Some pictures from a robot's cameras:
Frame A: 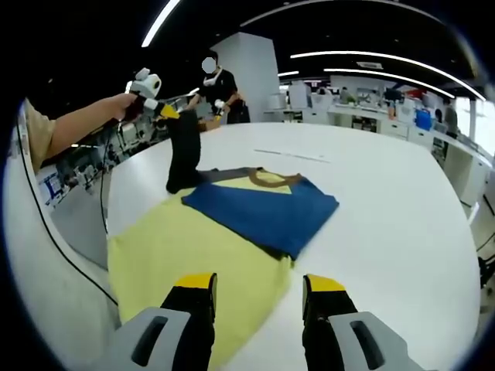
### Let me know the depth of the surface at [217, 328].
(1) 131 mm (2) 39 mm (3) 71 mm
1

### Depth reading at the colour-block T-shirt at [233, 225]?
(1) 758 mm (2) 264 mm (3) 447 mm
2

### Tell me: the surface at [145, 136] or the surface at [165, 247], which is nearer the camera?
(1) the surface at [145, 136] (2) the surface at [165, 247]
2

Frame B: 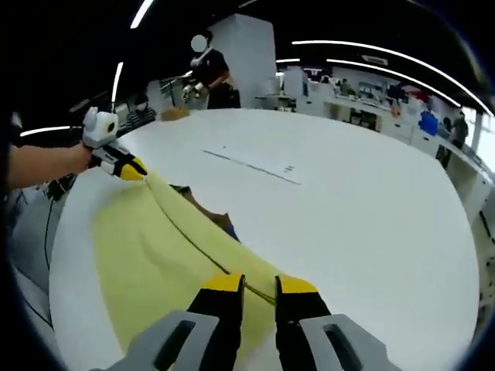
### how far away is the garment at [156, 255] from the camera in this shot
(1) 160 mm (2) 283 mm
1

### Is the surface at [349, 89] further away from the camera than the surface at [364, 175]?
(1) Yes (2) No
1

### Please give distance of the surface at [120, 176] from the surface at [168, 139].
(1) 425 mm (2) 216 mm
1

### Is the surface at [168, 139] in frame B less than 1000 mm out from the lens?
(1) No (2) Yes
2

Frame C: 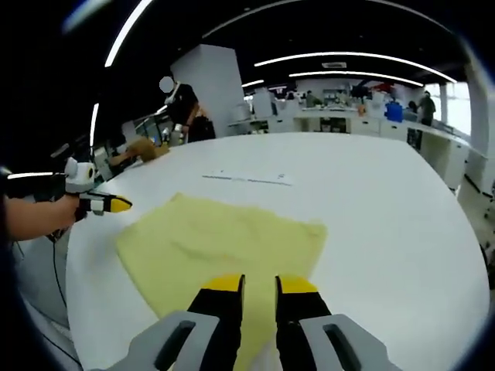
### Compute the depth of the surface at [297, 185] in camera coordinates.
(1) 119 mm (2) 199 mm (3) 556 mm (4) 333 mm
4

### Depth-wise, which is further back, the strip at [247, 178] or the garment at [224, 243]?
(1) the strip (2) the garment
1

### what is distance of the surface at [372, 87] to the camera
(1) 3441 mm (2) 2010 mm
1

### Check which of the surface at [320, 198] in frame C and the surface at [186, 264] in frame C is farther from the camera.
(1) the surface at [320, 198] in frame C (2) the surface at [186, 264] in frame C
1

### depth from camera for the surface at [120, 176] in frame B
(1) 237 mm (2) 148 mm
1

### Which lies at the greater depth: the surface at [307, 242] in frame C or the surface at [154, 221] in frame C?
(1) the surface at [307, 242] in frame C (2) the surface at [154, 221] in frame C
2

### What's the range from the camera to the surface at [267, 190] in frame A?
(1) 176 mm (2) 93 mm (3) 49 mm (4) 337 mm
4

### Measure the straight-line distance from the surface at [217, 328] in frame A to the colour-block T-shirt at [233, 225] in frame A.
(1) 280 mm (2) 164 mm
2

